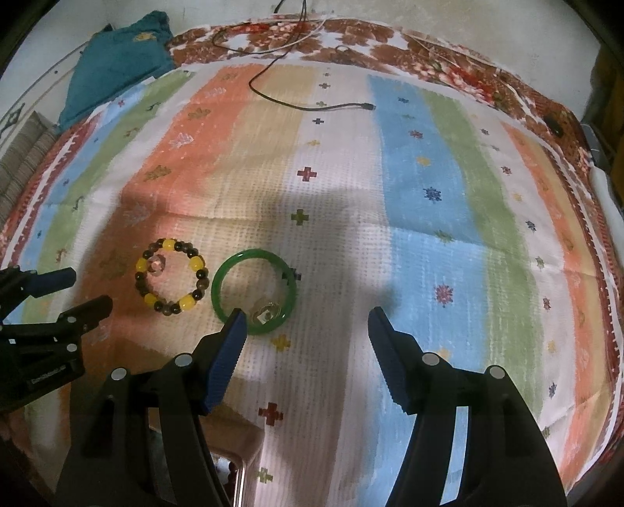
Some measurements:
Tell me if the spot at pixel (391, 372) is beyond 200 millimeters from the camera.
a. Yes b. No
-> b. No
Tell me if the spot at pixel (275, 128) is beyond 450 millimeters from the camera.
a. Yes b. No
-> b. No
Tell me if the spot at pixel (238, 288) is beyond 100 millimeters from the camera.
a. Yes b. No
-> a. Yes
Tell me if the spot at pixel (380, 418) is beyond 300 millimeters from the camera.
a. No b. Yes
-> a. No
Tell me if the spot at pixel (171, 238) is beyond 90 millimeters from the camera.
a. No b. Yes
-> b. Yes
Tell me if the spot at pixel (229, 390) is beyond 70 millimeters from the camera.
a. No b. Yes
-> b. Yes
